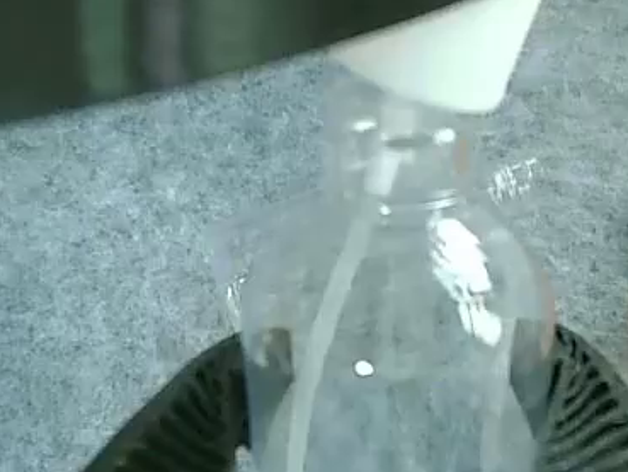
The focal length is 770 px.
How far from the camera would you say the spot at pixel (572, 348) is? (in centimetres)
Approximately 11.3 cm.
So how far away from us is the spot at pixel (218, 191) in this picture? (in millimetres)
Approximately 297 mm.
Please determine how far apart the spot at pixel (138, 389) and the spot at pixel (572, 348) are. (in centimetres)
Approximately 17.1 cm.
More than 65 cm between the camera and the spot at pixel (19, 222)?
No.
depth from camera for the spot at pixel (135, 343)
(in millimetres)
Approximately 264 mm.
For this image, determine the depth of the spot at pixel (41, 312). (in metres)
Approximately 0.276 m.
